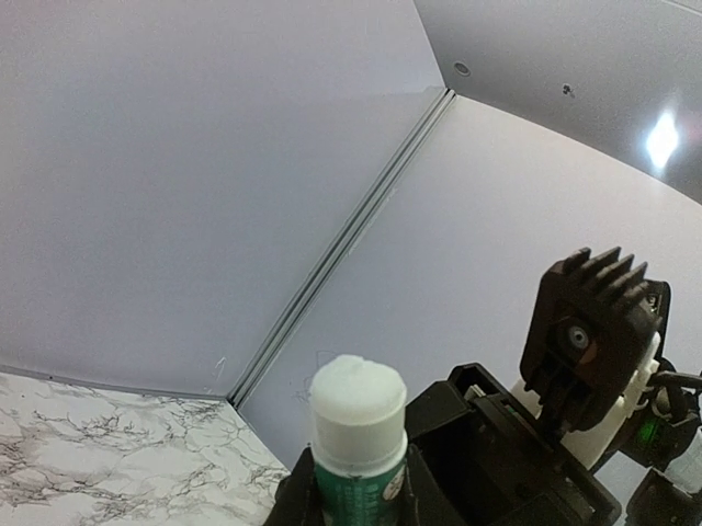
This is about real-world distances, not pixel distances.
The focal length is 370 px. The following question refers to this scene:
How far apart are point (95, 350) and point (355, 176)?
2.039 ft

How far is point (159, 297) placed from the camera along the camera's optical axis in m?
0.562

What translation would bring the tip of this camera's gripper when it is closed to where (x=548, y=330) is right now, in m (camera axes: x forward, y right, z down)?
(0.013, 0.060, -0.034)

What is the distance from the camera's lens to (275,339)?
2.741 ft

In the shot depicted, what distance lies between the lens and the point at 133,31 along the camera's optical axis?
33.5cm

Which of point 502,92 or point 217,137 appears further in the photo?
point 502,92

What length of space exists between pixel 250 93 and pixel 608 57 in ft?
5.879

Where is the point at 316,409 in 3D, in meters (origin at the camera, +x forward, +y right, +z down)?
(0.061, -0.007, 0.024)

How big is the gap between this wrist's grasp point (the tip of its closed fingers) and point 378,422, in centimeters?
4.4

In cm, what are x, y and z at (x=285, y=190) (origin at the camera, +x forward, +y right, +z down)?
(66.7, -13.4, -14.9)

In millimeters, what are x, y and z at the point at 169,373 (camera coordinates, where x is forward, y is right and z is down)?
(648, -371, 202)

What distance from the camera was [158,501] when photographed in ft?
1.244

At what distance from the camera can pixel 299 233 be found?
2.471 feet

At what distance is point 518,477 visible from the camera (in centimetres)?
11.8

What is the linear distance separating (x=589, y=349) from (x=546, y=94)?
7.338 ft

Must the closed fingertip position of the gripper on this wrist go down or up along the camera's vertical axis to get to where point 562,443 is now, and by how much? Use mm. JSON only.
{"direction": "down", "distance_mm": 27}

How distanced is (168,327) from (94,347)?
144 millimetres

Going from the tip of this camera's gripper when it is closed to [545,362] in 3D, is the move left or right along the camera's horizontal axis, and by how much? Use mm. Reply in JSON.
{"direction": "right", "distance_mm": 63}

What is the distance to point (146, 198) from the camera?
471 millimetres

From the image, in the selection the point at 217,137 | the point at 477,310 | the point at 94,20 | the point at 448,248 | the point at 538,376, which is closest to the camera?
the point at 538,376

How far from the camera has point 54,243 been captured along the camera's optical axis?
1.259 ft

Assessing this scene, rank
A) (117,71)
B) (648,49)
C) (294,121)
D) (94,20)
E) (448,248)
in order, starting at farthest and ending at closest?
(648,49) > (448,248) > (294,121) > (117,71) > (94,20)

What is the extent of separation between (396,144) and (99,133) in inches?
25.45

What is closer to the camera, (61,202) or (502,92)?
(61,202)

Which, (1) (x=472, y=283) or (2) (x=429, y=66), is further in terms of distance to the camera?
(2) (x=429, y=66)

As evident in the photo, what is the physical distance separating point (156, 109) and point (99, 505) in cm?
51.0

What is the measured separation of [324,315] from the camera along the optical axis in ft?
2.710
